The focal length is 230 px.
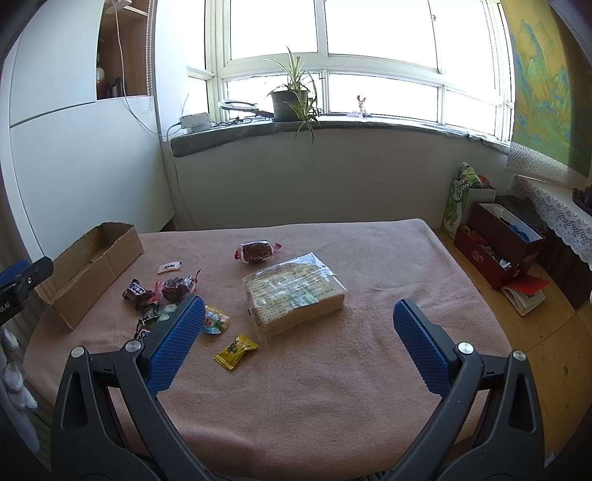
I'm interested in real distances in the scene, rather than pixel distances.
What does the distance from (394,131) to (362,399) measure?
0.801m

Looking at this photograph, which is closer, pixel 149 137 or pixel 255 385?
pixel 255 385

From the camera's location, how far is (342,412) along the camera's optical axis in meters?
0.159

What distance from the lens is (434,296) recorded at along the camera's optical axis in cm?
26.9

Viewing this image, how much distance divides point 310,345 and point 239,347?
79mm

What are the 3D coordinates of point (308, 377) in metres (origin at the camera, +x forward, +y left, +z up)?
(0.195, -0.011, -0.144)

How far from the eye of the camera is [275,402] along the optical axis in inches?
6.77

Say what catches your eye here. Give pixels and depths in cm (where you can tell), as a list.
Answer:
- yellow candy [236,352]: 21.8 cm
- clear-wrapped cracker pack [293,296]

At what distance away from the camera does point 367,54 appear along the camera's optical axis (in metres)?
1.132

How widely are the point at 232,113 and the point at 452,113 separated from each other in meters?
1.570

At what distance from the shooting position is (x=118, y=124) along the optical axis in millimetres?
485

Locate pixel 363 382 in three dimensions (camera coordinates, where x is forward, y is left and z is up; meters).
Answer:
(0.184, -0.066, -0.147)

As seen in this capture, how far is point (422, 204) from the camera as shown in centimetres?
83.4

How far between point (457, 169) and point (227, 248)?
0.912 meters

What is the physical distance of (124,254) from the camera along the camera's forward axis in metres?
0.354

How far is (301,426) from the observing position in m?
0.150

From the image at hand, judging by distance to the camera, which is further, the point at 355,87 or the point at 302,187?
the point at 355,87

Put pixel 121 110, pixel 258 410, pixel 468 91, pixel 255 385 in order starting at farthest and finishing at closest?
pixel 468 91 → pixel 121 110 → pixel 255 385 → pixel 258 410
